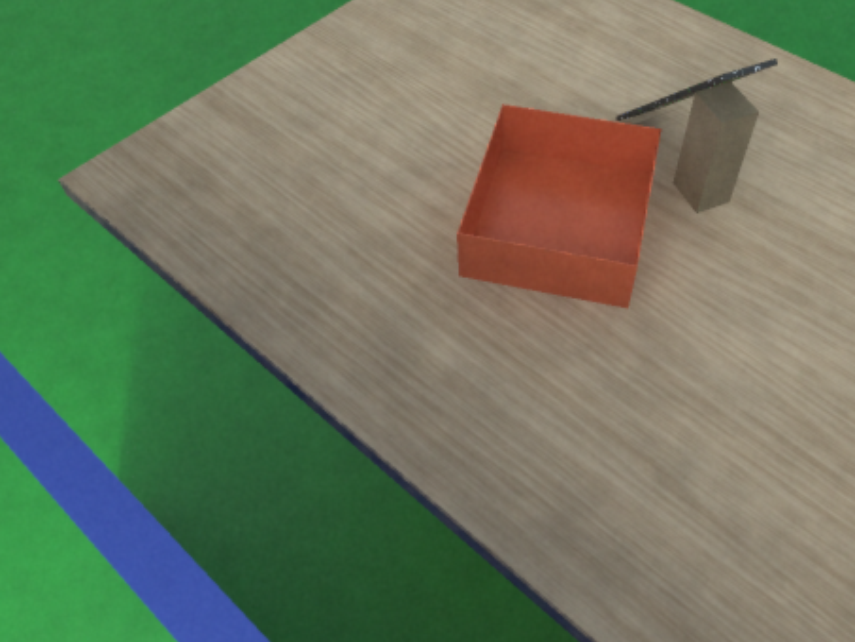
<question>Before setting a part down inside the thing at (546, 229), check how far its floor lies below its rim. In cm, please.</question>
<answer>7</answer>
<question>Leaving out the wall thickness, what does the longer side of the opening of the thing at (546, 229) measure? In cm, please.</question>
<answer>20</answer>
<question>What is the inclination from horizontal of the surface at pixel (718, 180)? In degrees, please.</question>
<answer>90</answer>
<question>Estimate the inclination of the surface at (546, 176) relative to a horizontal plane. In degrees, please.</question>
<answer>0</answer>
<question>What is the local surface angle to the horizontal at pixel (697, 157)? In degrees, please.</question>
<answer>90</answer>
